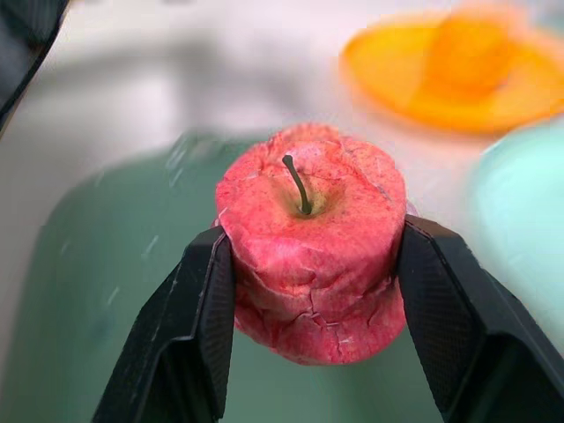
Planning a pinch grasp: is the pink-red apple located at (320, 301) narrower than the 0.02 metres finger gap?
no

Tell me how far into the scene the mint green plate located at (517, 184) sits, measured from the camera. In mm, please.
215 millimetres

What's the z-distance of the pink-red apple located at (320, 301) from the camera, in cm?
8.3 centimetres

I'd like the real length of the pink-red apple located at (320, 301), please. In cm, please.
7.1 centimetres

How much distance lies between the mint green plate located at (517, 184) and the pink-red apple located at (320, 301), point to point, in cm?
19.5 centimetres

